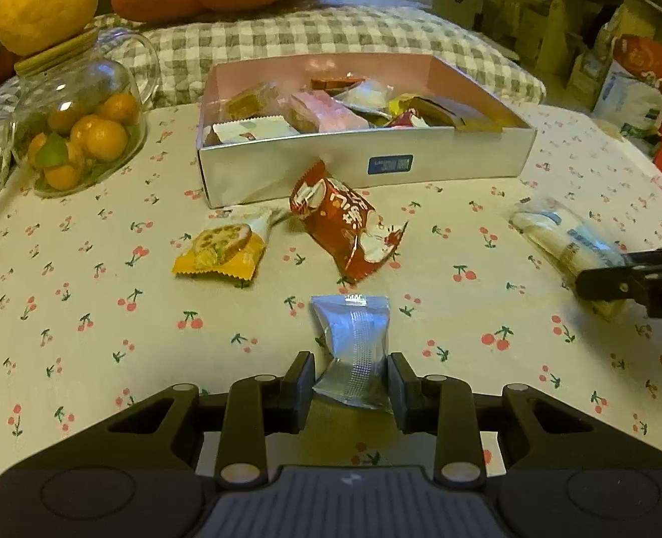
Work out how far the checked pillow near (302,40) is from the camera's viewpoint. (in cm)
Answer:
37.1
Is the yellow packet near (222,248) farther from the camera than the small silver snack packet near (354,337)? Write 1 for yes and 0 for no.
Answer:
1
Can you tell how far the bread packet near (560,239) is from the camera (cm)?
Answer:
21.0
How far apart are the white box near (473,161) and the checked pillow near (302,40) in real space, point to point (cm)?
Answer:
25.4
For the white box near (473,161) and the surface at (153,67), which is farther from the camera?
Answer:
surface at (153,67)
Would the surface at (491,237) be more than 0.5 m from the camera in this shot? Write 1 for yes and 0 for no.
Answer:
0
